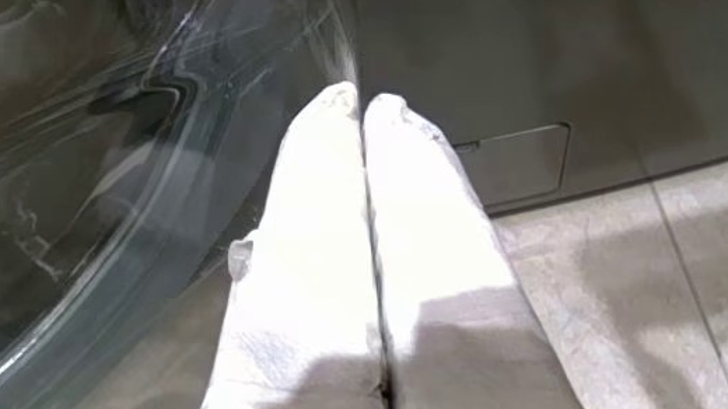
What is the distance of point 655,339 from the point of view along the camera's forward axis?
757mm

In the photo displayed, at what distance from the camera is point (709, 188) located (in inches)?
31.63

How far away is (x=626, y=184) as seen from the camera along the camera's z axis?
80.1 centimetres

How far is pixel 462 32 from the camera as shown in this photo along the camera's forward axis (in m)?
0.588

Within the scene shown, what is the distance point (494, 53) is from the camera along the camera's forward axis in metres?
0.612

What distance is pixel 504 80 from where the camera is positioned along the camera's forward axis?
641mm

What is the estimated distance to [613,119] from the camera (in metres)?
0.712

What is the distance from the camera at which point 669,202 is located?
2.624 ft
